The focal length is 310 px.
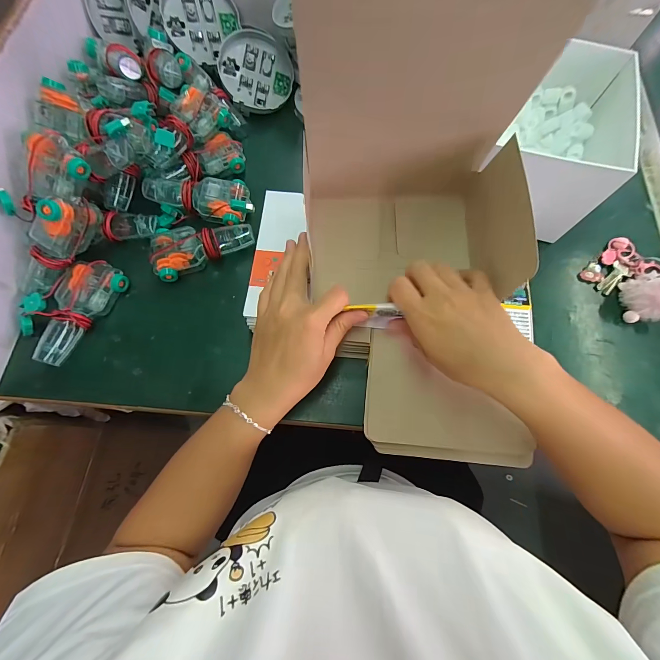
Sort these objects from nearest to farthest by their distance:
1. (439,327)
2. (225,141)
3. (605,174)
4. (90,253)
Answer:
1. (439,327)
2. (605,174)
3. (90,253)
4. (225,141)

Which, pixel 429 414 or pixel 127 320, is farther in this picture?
pixel 127 320

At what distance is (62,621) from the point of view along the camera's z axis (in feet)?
0.637

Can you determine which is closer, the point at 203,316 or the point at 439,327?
the point at 439,327

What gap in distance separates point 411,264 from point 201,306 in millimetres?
250

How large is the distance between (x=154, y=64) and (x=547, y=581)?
0.631 meters

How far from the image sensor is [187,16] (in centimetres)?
44.0

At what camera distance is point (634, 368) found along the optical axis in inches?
14.39

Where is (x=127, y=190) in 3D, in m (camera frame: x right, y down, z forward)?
(-0.252, -0.174, 0.390)

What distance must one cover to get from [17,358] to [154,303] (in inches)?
6.29

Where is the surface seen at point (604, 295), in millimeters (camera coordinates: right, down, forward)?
(338, -42, 386)

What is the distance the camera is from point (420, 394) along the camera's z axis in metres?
0.327

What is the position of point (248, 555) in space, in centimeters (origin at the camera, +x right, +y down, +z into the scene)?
(-5.0, 13.7, 19.1)

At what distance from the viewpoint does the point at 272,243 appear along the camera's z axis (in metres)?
0.378

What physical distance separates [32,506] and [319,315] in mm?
625

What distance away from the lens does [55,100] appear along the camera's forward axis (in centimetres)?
34.3

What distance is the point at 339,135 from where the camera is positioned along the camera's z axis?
331mm

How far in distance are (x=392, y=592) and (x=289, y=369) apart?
158mm

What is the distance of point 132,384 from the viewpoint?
0.349 m

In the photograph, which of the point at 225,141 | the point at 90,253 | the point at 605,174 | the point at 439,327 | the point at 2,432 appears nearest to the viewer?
the point at 439,327

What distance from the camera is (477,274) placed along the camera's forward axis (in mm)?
294

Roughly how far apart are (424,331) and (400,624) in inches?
7.40

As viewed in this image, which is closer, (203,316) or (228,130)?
(203,316)
